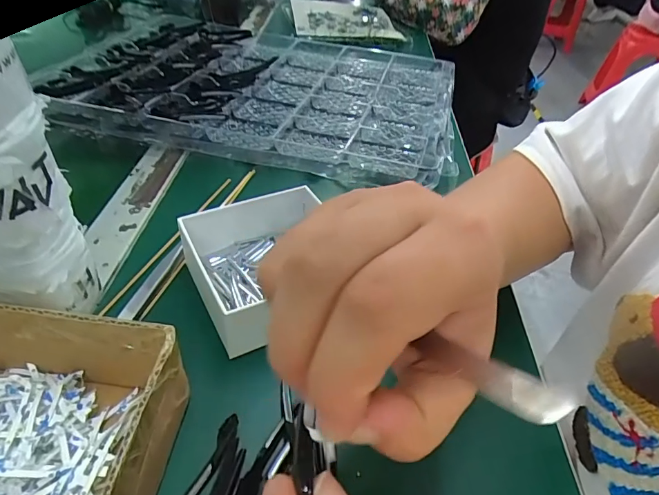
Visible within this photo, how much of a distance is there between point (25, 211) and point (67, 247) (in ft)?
0.126

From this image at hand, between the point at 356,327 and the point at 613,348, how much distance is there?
7.13 inches

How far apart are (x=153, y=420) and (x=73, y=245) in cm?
12.3

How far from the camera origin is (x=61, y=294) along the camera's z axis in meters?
0.263

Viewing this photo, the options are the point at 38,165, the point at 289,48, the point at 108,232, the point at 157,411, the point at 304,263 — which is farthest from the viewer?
the point at 289,48

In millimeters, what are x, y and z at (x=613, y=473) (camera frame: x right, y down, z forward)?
(137, 109, 214)

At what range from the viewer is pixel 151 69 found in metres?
0.525

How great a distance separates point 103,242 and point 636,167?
365 mm

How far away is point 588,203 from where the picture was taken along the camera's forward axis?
0.909ft

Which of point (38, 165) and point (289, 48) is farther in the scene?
point (289, 48)

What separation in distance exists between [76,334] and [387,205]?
0.607 feet

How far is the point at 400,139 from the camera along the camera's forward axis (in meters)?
0.453

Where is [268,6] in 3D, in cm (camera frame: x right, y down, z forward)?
(-12.7, -49.9, 91.5)

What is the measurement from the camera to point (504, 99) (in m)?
1.058

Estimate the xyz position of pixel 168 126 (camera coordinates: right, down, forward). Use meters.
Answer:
(-0.156, -0.117, 0.427)

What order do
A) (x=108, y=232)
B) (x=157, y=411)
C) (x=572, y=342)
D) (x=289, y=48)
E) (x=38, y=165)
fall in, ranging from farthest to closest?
(x=289, y=48) → (x=108, y=232) → (x=572, y=342) → (x=38, y=165) → (x=157, y=411)

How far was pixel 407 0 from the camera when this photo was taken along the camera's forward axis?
2.840 ft

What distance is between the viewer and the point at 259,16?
2.847 feet

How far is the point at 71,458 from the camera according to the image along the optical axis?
0.691 ft

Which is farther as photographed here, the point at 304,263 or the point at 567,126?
the point at 567,126

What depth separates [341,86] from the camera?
0.554 m

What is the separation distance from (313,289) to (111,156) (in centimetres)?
42.3

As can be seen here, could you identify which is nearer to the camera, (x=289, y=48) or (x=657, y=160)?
(x=657, y=160)
